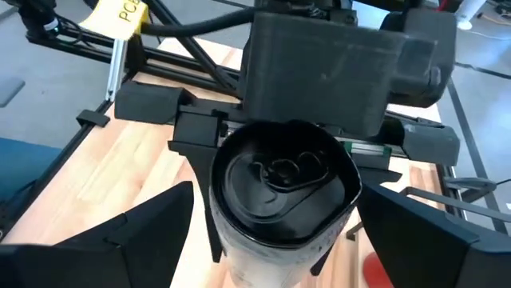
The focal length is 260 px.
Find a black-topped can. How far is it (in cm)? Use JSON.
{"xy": [284, 189], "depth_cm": 10.4}
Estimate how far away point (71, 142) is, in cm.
48.3
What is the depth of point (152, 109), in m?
0.13
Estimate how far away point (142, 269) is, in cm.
6.8
